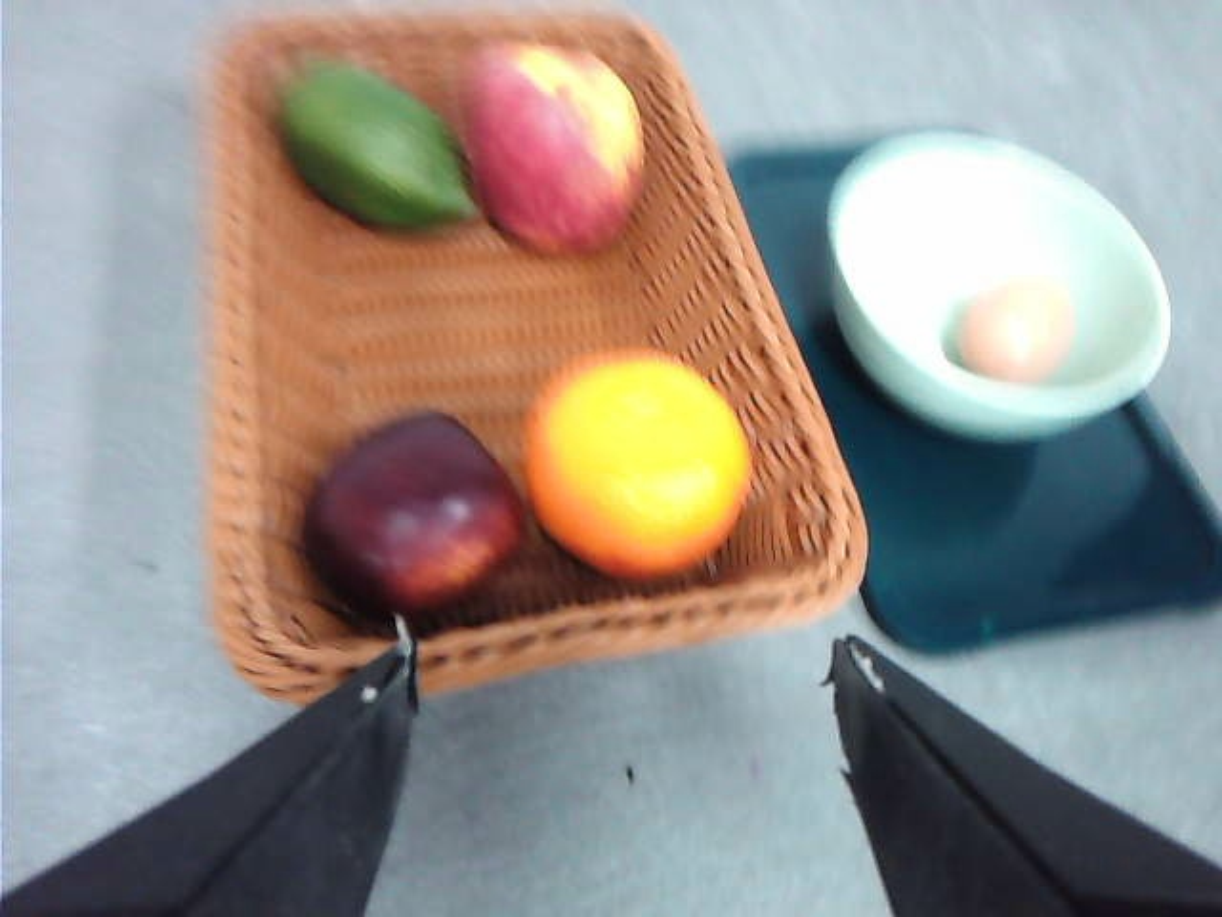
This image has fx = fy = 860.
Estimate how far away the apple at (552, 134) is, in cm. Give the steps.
Actual span ≈ 8.1 cm
Edge pixels: (552, 48), (552, 251)
Apparent span = 251 − 48 = 203 px
Distance from the camera = focal length × actual span / apparent span = 860 × 8.1 / 203 = 34.3 cm
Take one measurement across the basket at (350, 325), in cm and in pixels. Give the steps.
Actual span ≈ 19.5 cm
Edge pixels: (210, 367), (783, 319)
Apparent span = √((783 − 210)² + (367 − 319)²) = 575 px
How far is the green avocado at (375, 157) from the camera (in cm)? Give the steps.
Actual span ≈ 5.3 cm
Edge pixels: (344, 209), (411, 98)
Apparent span = √((411 − 344)² + (209 − 98)²) = 130 px
Distance from the camera = focal length × actual span / apparent span = 860 × 5.3 / 130 = 35.1 cm
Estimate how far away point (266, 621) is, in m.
0.23
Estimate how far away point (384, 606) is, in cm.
25.9
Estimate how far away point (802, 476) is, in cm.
29.2
